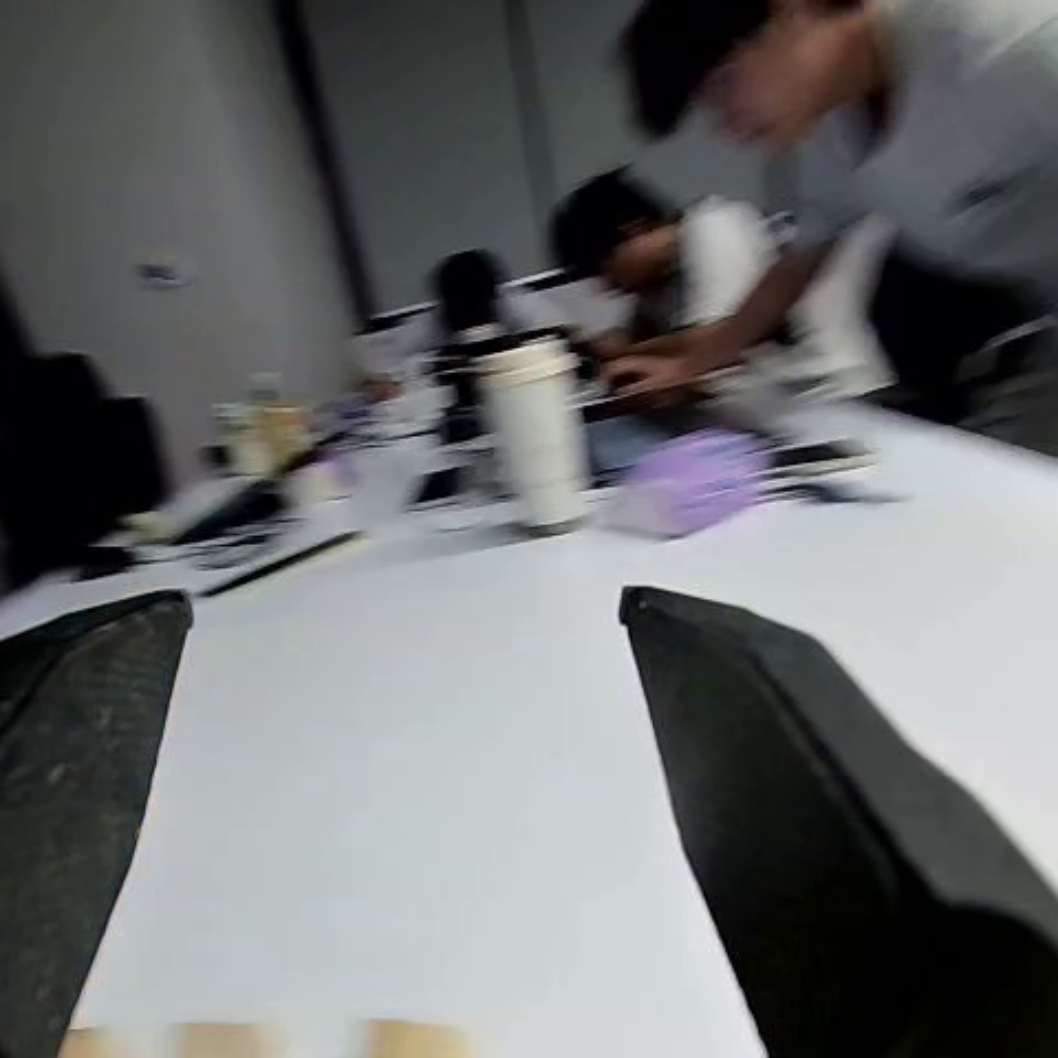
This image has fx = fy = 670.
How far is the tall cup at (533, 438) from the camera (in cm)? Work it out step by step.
Actual size ≈ 18.3 cm
Edges: (525, 343), (542, 534)
Size in pixels = sqrt((542 - 525)^2 + (534 - 343)^2) = 192 px
Depth = focal length * actual size / size in pixels = 670 * 18.3 / 192 = 63.9 cm
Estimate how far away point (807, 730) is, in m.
0.06
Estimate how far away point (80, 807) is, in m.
0.07
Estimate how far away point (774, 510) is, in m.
0.57
